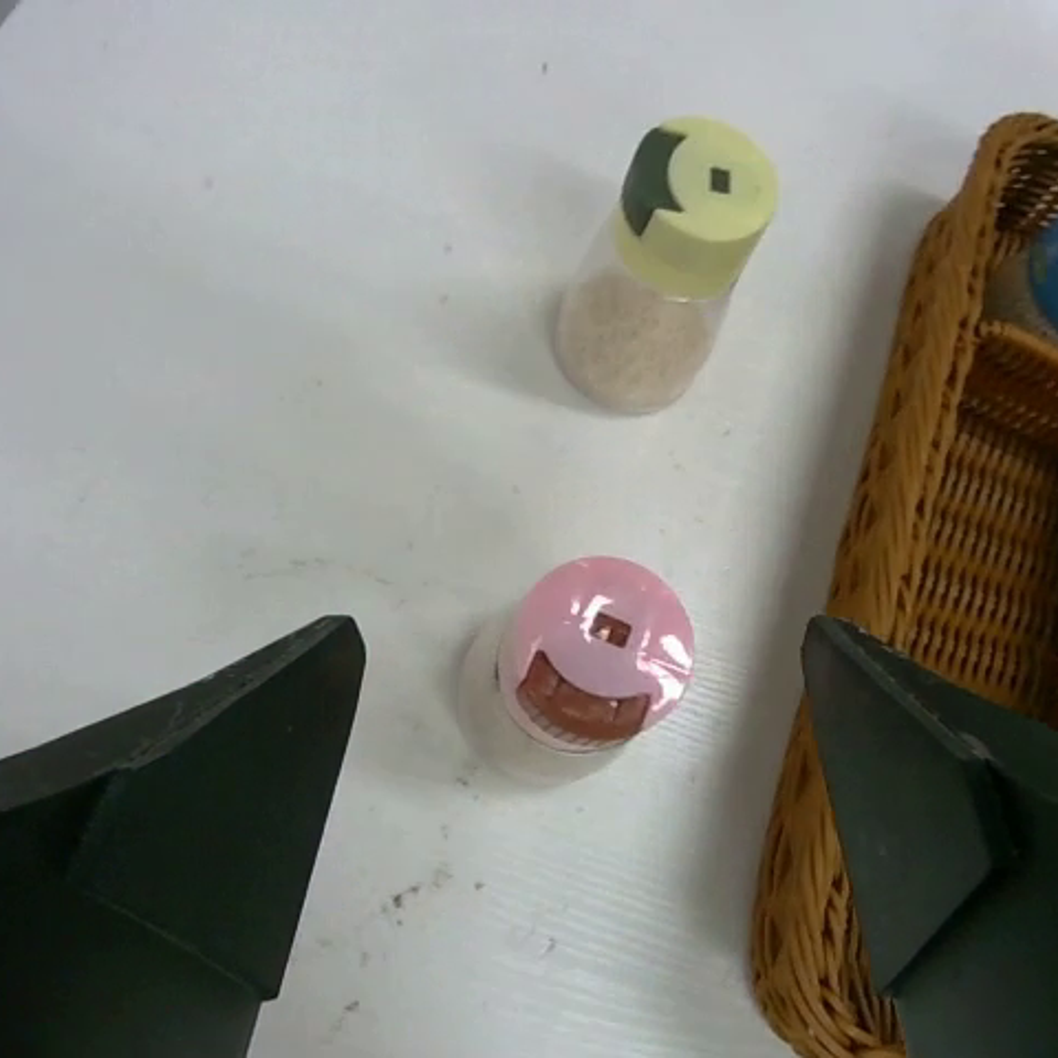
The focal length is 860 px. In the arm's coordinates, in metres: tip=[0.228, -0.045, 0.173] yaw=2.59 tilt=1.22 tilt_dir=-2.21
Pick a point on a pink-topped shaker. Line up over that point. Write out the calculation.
Pink-topped shaker: pixel (598, 662)
Going straight down, the gripper lands at: (524, 694)
Gap right in the picture ≈ 0.018 m
Gap up in the picture ≈ 0.007 m
Picture right, in the arm's axes = (cos(yaw), sin(yaw)) = (cos(2.59), sin(2.59)) = (-0.852, 0.524)
Picture up, in the arm's axes = (-sin(yaw), cos(yaw)) = (-0.524, -0.852)
Move = gap right * picture right + gap up * picture up = 0.018 * (-0.852, 0.524) + 0.007 * (-0.524, -0.852) = (-0.019, 0.003) m
New position = tip + move = (0.228, -0.045) + (-0.019, 0.003) = (0.209, -0.042) m
Distance to move = sqrt((-0.019)^2 + 0.003^2) = 0.019 m
Lined up to begin with (within 0.02 m)? 0.019 < 0.02, so yes
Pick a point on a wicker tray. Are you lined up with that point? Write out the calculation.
Wicker tray: pixel (889, 508)
Going straight down, the gripper lands at: (524, 694)
Gap right in the picture ≈ 0.132 m
Gap up in the picture ≈ 0.075 m
Picture right, in the arm's axes = (cos(yaw), sin(yaw)) = (cos(2.59), sin(2.59)) = (-0.852, 0.524)
Picture up, in the arm's axes = (-sin(yaw), cos(yaw)) = (-0.524, -0.852)
Move = gap right * picture right + gap up * picture up = 0.132 * (-0.852, 0.524) + 0.075 * (-0.524, -0.852) = (-0.152, 0.005) m
New position = tip + move = (0.228, -0.045) + (-0.152, 0.005) = (0.076, -0.040) m
Distance to move = sqrt((-0.152)^2 + 0.005^2) = 0.152 m
Lined up (within 0.02 m)? 0.152 >= 0.02, so no
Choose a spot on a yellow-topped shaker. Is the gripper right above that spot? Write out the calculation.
Yellow-topped shaker: pixel (668, 265)
Going straight down, the gripper lands at: (524, 694)
Gap right in the picture ≈ 0.042 m
Gap up in the picture ≈ 0.138 m
Picture right, in the arm's axes = (cos(yaw), sin(yaw)) = (cos(2.59), sin(2.59)) = (-0.852, 0.524)
Picture up, in the arm's axes = (-sin(yaw), cos(yaw)) = (-0.524, -0.852)
Move = gap right * picture right + gap up * picture up = 0.042 * (-0.852, 0.524) + 0.138 * (-0.524, -0.852) = (-0.108, -0.096) m
New position = tip + move = (0.228, -0.045) + (-0.108, -0.096) = (0.120, -0.141) m
Distance to move = sqrt((-0.108)^2 + (-0.096)^2) = 0.144 m
Lined up (within 0.02 m)? 0.144 >= 0.02, so no
